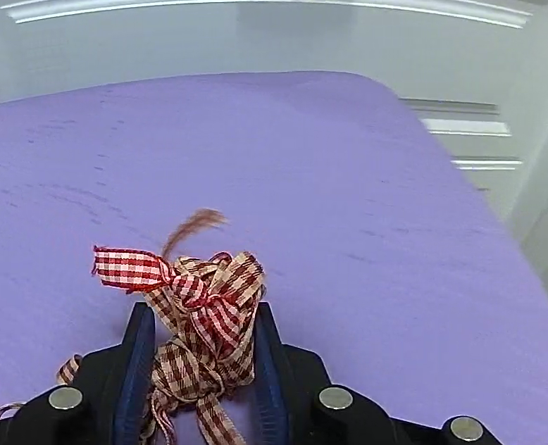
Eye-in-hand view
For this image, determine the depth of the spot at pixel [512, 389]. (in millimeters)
140

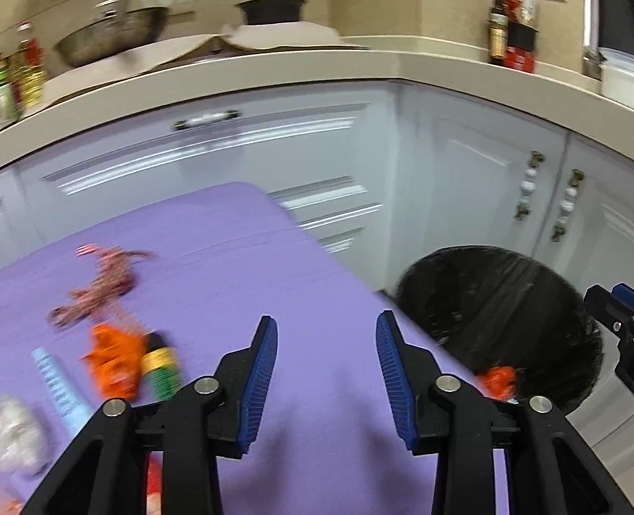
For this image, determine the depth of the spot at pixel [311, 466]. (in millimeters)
146

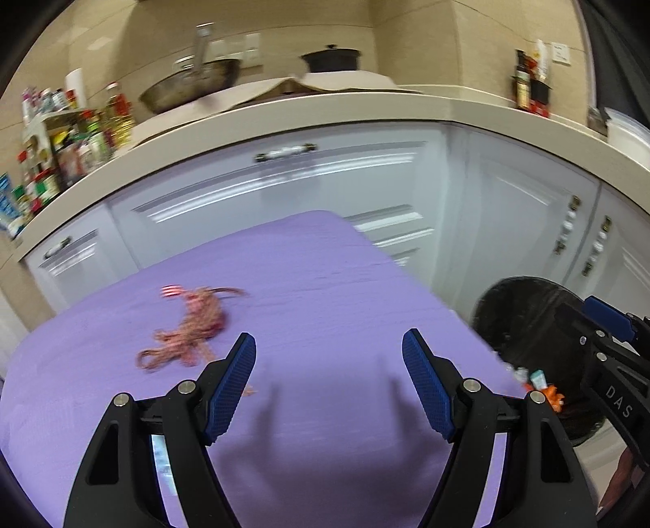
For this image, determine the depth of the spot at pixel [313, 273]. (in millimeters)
251

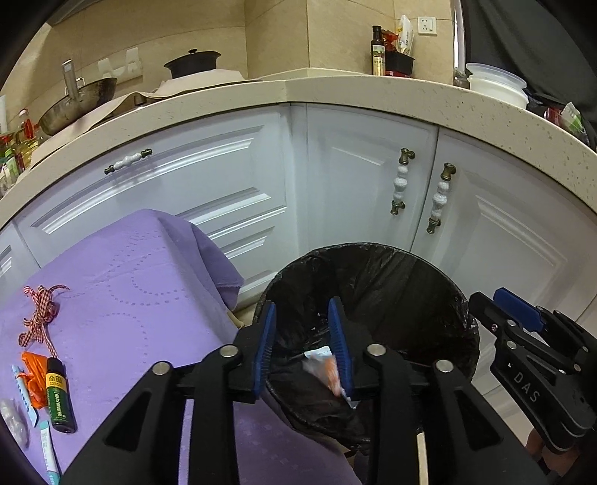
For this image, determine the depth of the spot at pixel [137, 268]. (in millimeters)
207

